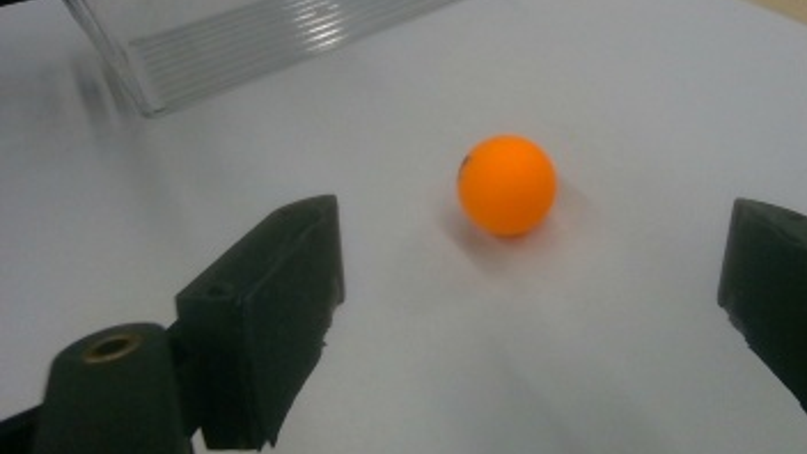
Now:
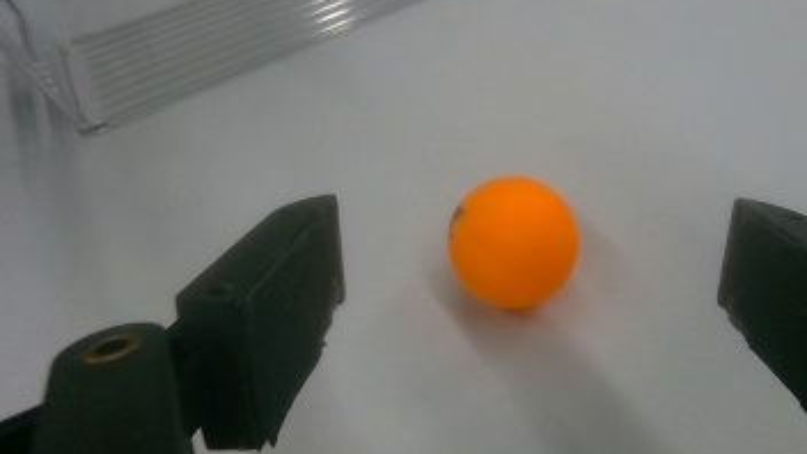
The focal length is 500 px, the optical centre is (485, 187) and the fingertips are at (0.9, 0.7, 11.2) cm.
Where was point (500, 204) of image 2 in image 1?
[500, 154]
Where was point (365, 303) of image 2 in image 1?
[388, 238]
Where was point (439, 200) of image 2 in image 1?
[446, 165]
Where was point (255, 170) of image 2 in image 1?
[292, 146]
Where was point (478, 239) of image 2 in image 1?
[481, 180]
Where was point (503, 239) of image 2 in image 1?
[500, 177]
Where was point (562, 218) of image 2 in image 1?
[546, 168]
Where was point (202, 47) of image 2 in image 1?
[242, 49]
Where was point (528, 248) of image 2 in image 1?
[519, 184]
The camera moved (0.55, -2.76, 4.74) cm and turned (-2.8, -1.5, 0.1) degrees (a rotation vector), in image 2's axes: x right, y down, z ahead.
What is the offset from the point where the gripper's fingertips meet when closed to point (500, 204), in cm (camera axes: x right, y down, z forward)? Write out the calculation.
Same point in image 1: (500, 154)
Lens distortion: small
Without the rotation = (500, 154) rotated by (2.8, 1.5, -0.1) degrees = (513, 129)
Shift in y = 129 - 204 = -75 px
Pixels from centre = 129 - 187 = -58 px
Depth = (focal length * move down - pixels from centre * move ahead) / shift = (500 * (-2.76) - (-58) * 4.74) / (-75) = (-1380 - (-274.92)) / (-75) = -1105.08 / (-75) = 14.7 cm
Right of the camera = (x - centre x) * depth / focal length = (500 - 485) * 14.7 / 500 = 0.4 cm
Down from the camera = (y - centre y) * depth / focal length = (204 - 187) * 14.7 / 500 = 0.5 cm
From the fingertips = (right, down, depth) - fingertips = (0.4, 0.5, 14.7) - (0.9, 0.7, 11.2) = (-0.5, -0.2, 3.5) cm
Is that point where the fingertips would close? no
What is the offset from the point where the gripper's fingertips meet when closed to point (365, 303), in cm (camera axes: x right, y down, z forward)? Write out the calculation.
Same point in image 1: (388, 238)
Lens distortion: small
Without the rotation = (388, 238) rotated by (2.8, 1.5, -0.1) degrees = (402, 213)
Shift in y = 213 - 303 = -90 px
Pixels from centre = 213 - 187 = 26 px
Depth = (focal length * move down - pixels from centre * move ahead) / shift = (500 * (-2.76) - 26 * 4.74) / (-90) = (-1380 - 123.24) / (-90) = -1503.24 / (-90) = 16.7 cm
Right of the camera = (x - centre x) * depth / focal length = (365 - 485) * 16.7 / 500 = -4.0 cm
Down from the camera = (y - centre y) * depth / focal length = (303 - 187) * 16.7 / 500 = 3.9 cm
From the fingertips = (right, down, depth) - fingertips = (-4.0, 3.9, 16.7) - (0.9, 0.7, 11.2) = (-4.9, 3.2, 5.5) cm
Is that point where the fingertips would close? no
